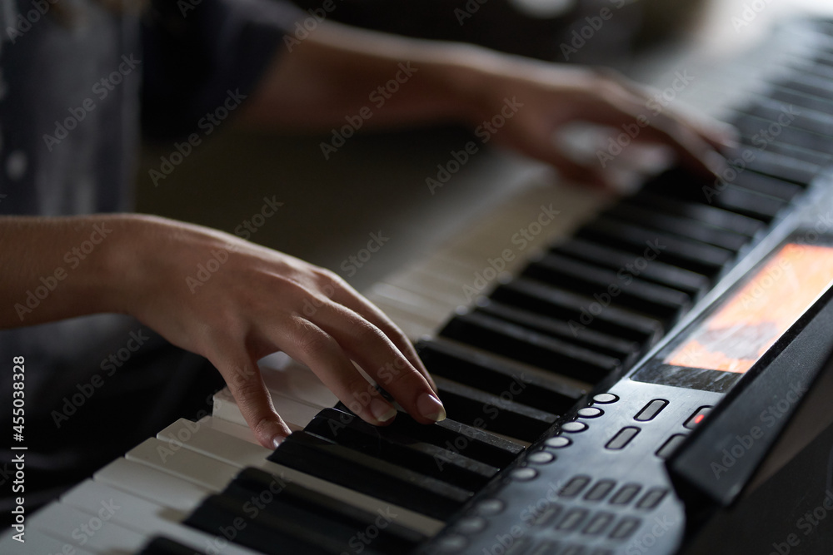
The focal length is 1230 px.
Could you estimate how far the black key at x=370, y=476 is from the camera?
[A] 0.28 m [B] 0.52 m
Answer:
[B] 0.52 m
